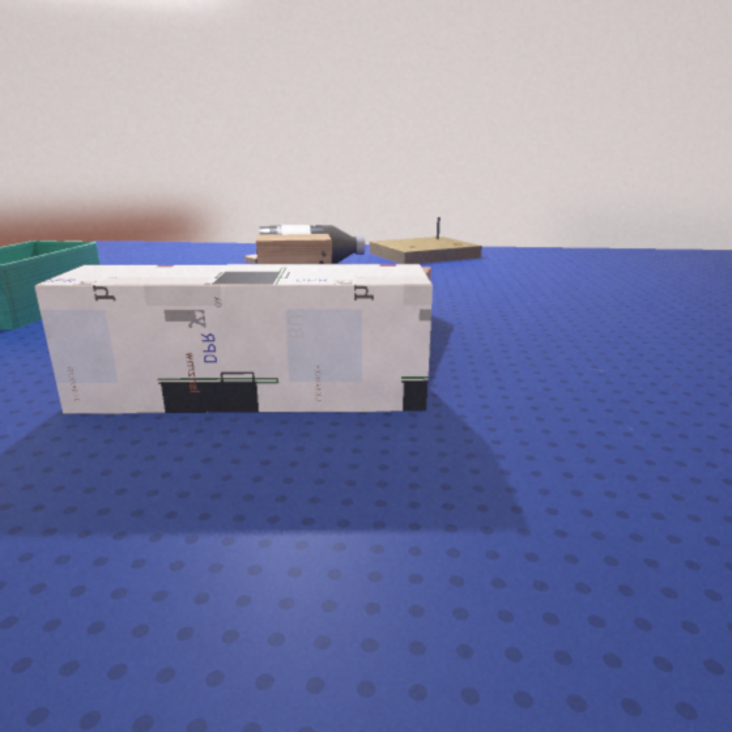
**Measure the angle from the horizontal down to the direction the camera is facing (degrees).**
Approximately 21 deg.

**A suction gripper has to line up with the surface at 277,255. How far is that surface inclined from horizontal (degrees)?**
Approximately 90 deg.

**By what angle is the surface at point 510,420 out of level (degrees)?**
Approximately 0 deg.

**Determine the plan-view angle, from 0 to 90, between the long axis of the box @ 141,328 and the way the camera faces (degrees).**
Approximately 89 deg.

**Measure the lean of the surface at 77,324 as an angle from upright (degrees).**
Approximately 0 deg.

